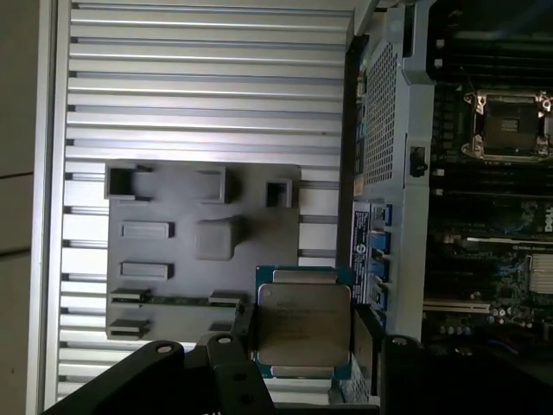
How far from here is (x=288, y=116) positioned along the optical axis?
0.394 metres

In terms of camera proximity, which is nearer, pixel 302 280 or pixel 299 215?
pixel 302 280

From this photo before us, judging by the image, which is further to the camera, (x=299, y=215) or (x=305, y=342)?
(x=299, y=215)

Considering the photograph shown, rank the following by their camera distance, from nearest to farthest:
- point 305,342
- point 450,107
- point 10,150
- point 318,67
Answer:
point 305,342 → point 450,107 → point 318,67 → point 10,150

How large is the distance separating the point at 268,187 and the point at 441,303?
22.1cm

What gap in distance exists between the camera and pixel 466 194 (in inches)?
14.45

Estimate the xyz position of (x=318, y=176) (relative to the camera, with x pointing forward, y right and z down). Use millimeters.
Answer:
(394, 47, -40)

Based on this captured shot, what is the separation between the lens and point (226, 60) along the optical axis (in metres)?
0.394

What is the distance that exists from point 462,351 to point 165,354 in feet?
0.300

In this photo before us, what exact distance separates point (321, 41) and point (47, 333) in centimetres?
47.3

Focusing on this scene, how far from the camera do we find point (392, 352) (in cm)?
10.6

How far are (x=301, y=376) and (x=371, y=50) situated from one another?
0.985 feet

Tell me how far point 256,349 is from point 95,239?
1.044 ft

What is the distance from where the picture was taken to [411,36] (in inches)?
9.38

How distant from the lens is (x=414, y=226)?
22.1 cm

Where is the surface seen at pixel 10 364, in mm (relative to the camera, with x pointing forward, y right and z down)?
(1255, -989, 567)

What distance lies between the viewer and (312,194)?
394 millimetres

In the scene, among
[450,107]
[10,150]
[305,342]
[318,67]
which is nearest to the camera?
[305,342]

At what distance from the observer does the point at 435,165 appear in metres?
0.368

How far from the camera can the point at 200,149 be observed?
0.396 metres

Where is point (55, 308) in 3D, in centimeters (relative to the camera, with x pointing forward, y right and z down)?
(40.0, -26.2, 11.4)

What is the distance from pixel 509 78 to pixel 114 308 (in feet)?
1.669

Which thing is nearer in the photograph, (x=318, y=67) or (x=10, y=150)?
(x=318, y=67)
